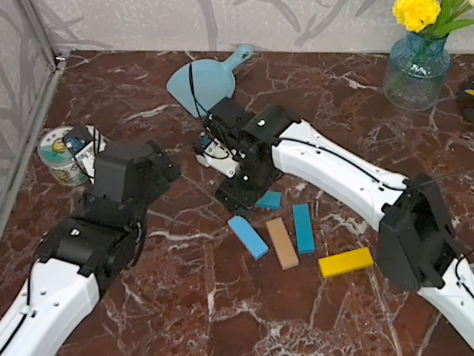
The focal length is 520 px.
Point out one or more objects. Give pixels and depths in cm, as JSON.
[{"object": "long yellow block", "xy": [331, 264], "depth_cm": 91.1}]
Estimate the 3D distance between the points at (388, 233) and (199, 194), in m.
0.495
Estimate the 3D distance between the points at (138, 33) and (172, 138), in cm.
29.7
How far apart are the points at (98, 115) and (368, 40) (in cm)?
64.2
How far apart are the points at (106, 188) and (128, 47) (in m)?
0.726
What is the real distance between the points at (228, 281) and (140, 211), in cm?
31.2
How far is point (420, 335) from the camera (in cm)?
83.9
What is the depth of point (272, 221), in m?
0.959
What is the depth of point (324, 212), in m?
0.979
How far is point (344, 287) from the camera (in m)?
0.890
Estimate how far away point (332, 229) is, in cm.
95.5
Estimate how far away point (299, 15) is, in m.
1.196
